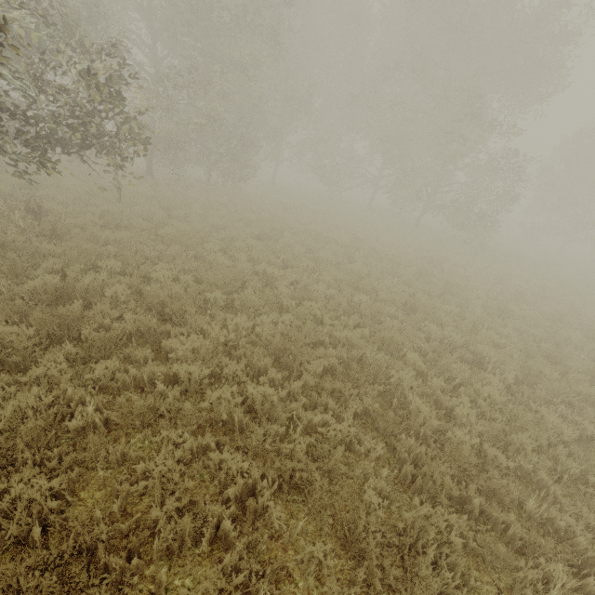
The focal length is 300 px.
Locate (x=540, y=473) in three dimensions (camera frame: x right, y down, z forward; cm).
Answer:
(384, 278, 470)

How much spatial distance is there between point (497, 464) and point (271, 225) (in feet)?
42.1

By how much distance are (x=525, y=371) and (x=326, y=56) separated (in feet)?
82.7

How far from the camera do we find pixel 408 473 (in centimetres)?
426

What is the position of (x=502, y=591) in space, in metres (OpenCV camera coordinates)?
(2.33, 3.35, 3.38)

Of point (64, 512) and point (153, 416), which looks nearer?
point (64, 512)

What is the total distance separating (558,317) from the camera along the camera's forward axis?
11.0 metres

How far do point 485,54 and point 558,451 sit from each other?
21730 millimetres

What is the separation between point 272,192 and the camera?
2370cm

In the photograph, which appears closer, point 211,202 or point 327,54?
point 211,202

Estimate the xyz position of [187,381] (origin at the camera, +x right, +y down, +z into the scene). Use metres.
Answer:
(-1.75, 1.33, 4.71)

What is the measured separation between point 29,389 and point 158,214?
33.5ft

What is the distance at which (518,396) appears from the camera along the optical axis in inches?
245

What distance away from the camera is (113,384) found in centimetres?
459

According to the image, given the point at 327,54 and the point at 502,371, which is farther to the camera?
the point at 327,54

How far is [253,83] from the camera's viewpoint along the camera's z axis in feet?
48.4

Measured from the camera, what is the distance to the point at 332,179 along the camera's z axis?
25.1 metres

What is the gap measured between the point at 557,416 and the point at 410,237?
1603 cm

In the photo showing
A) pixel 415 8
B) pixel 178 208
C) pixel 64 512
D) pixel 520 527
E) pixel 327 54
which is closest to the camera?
pixel 64 512

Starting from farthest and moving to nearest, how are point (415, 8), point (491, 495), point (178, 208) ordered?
point (415, 8) > point (178, 208) > point (491, 495)

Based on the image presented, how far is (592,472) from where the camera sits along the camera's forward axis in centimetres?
478

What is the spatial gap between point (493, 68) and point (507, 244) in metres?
14.0

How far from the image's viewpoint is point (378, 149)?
2292cm
